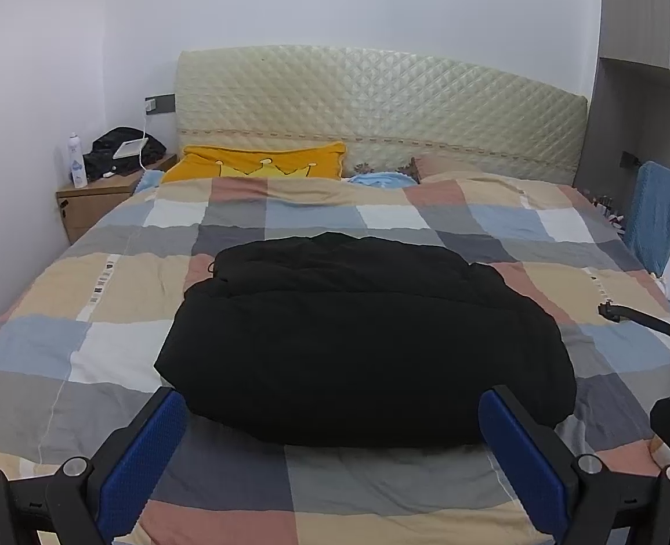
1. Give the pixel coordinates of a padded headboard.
(380, 106)
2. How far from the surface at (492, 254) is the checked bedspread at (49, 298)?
~42 inches.
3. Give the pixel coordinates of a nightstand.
(101, 199)
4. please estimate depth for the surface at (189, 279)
~27 inches.
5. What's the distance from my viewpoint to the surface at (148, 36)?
~47 inches.
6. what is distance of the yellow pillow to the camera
~46 inches.
